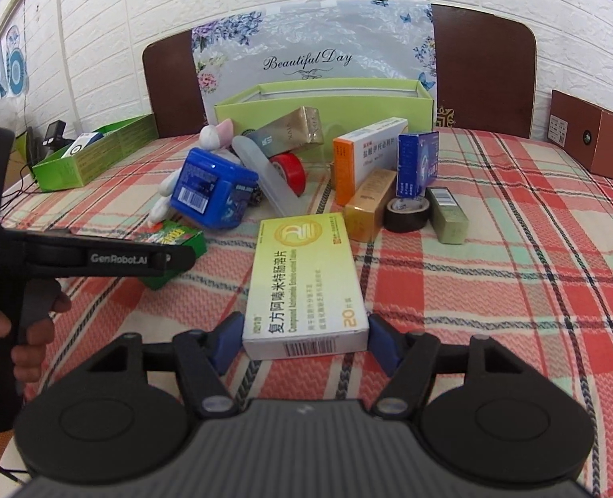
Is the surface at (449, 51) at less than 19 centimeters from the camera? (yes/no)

no

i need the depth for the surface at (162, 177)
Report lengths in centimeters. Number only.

41

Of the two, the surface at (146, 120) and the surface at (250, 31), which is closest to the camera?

surface at (250, 31)

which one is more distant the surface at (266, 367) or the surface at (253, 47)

surface at (253, 47)

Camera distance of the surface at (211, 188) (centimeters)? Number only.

23

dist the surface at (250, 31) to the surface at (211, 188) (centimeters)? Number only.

44

